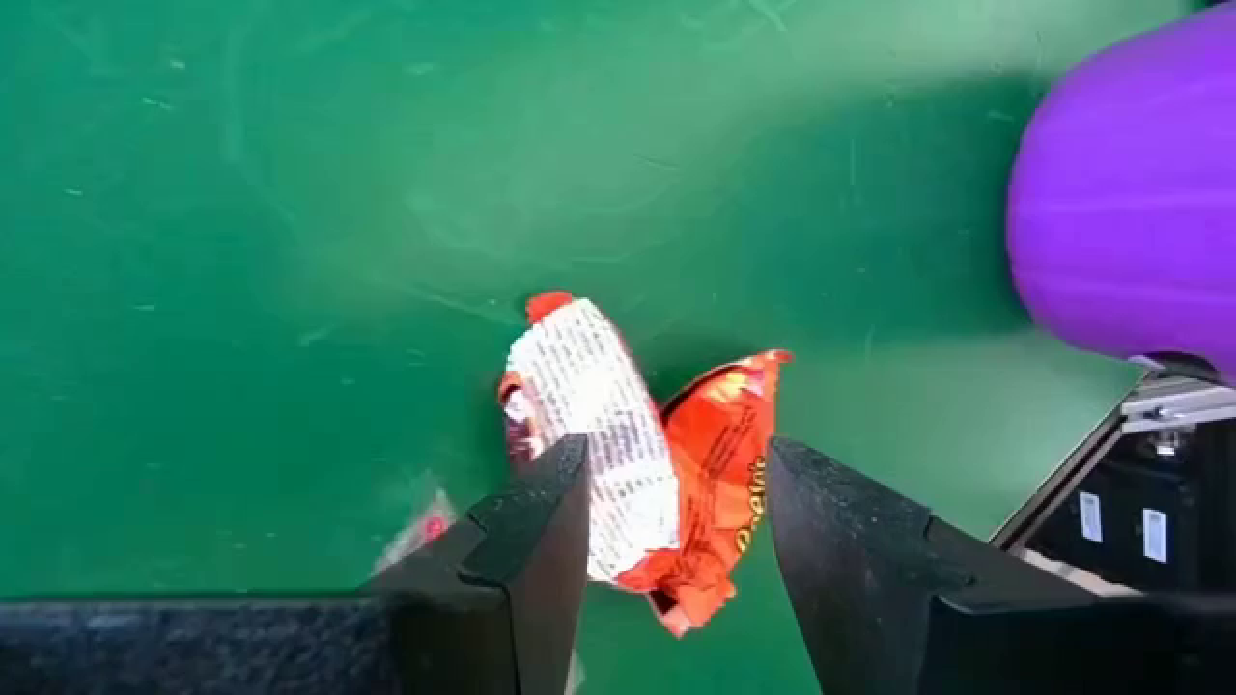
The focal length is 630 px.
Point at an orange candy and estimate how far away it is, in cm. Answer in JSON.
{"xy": [725, 473], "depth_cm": 15.9}
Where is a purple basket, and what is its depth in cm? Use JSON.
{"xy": [1140, 184], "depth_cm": 18.8}
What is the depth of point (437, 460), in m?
0.136
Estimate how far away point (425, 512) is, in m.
0.136
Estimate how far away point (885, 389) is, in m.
0.215
